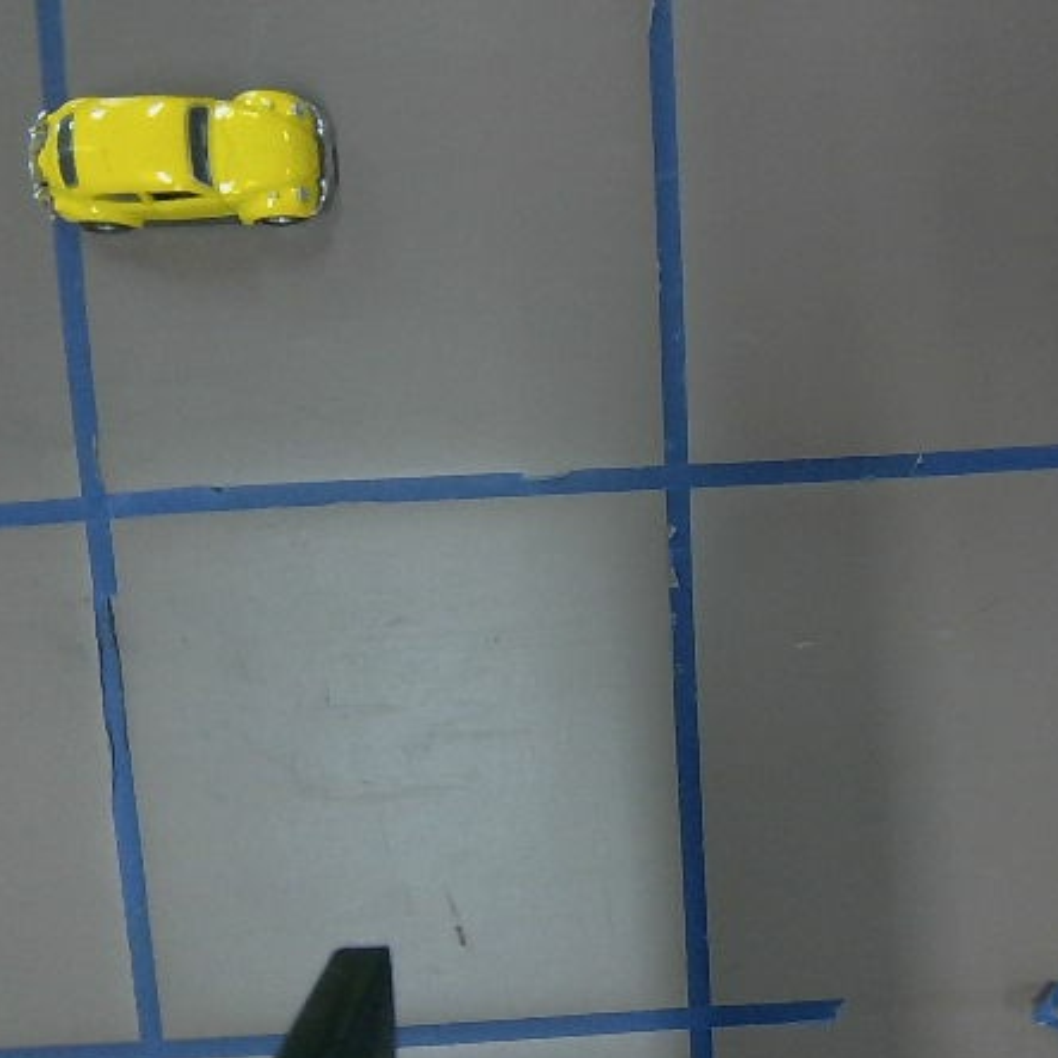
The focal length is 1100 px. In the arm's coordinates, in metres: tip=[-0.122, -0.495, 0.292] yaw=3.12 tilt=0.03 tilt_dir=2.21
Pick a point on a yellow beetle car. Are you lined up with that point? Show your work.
Yellow beetle car: at (118, 161)
Where the gripper would land: (653, 620)
Error right in the image ≈ -0.194 m
Error up in the image ≈ 0.176 m
Image right, in the arm's axes = (cos(yaw), sin(yaw)) = (cos(3.12), sin(3.12)) = (-1.000, 0.022)
Image up, in the arm's axes = (-sin(yaw), cos(yaw)) = (-0.022, -1.000)
Move = error right × image right + error up × image up = -0.194 × (-1.000, 0.022) + 0.176 × (-0.022, -1.000) = (0.190, -0.180) m
Goal = tip + move = (-0.122, -0.495) + (0.190, -0.180) = (0.068, -0.675) m
Length of the move = √(0.190² + (-0.180)²) = 0.262 m
Lined up (within 0.02 m)? 0.262 ≥ 0.02, so no
